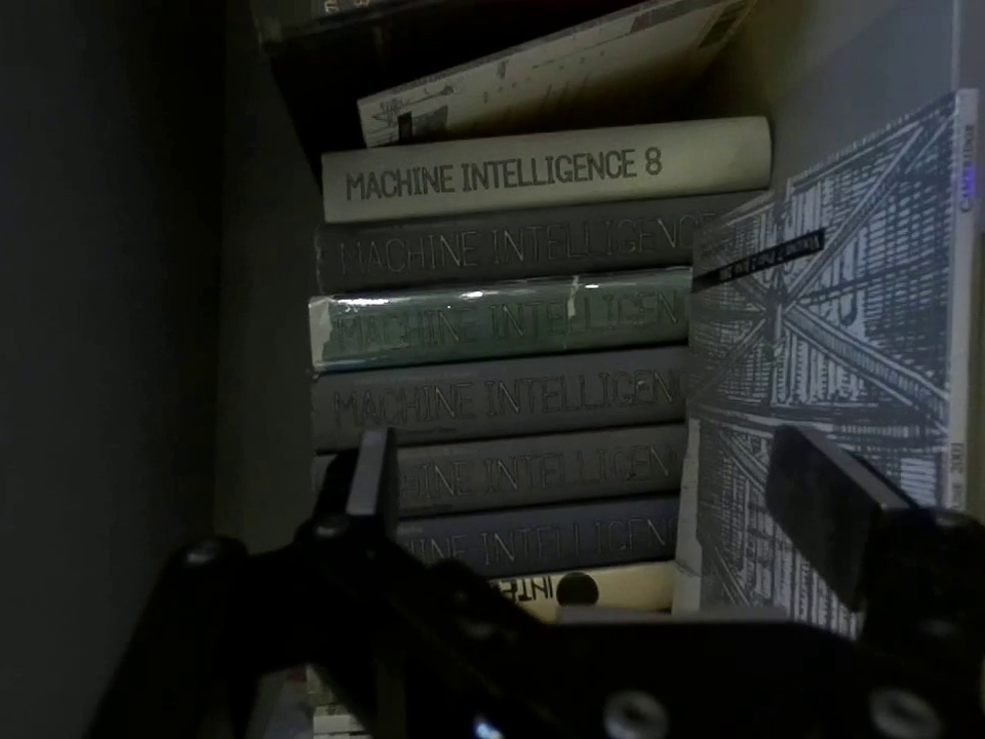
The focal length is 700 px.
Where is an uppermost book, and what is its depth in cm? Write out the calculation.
Pixel: (687, 157)
Edges: (324, 187), (771, 151)
Apparent size = sqrt((771 - 324)^2 + (187 - 151)^2) = 448 px
Physical size ≈ 25.0 cm
Depth = focal length * physical size / apparent size = 700 * 25.0 / 448 = 39.1 cm
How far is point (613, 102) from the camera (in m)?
0.460
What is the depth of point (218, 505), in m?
0.545
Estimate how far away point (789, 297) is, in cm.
26.8
